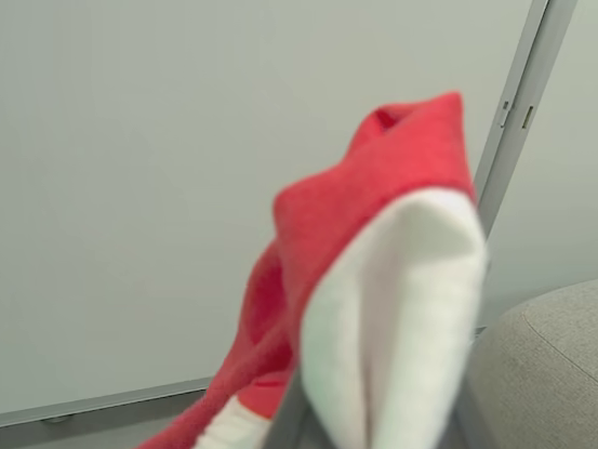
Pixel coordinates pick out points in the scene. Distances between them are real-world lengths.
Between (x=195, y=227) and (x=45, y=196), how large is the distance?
153 millimetres

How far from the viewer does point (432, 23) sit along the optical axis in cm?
62.7

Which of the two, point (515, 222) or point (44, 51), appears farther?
point (515, 222)

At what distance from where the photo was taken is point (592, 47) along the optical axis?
746 mm

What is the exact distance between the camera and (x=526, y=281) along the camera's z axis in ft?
3.13

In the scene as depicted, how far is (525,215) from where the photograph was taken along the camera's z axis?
2.839 feet

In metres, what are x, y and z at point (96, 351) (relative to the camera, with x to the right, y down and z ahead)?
(-0.233, 0.148, 0.640)

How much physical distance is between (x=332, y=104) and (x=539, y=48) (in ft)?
1.08

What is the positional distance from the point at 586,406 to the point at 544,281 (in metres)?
0.58

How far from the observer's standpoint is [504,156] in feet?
2.57

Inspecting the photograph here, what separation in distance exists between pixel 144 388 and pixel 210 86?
0.39 metres

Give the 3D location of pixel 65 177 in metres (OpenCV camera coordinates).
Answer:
(-0.223, -0.045, 0.539)

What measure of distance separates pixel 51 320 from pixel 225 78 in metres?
0.32

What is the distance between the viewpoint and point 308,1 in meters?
0.55

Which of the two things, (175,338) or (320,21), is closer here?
(320,21)

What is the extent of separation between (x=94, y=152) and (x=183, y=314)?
0.23 metres

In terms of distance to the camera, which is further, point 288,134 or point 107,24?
point 288,134

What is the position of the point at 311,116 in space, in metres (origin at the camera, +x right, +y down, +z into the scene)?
(0.016, -0.125, 0.619)

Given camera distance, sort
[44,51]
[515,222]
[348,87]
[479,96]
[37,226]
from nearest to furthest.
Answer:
1. [44,51]
2. [37,226]
3. [348,87]
4. [479,96]
5. [515,222]

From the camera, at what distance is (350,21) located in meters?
0.58

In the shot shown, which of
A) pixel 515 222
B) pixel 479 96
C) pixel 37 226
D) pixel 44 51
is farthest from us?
pixel 515 222

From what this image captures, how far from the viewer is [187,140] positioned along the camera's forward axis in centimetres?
57.0

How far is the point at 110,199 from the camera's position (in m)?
0.57
